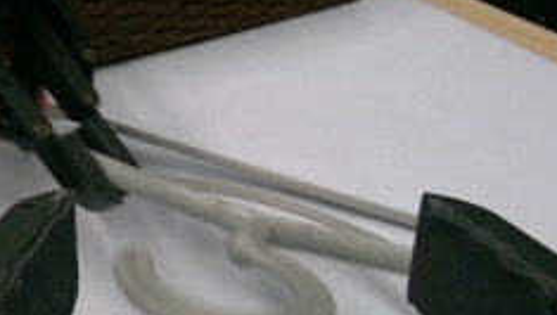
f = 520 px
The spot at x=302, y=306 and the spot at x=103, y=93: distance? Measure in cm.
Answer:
The Euclidean distance from the spot at x=302, y=306 to the spot at x=103, y=93 measures 22.1 cm.
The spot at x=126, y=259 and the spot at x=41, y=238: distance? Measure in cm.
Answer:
The Euclidean distance from the spot at x=126, y=259 to the spot at x=41, y=238 measures 19.0 cm.
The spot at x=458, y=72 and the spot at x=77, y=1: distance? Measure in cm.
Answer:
The Euclidean distance from the spot at x=458, y=72 to the spot at x=77, y=1 measures 29.2 cm.
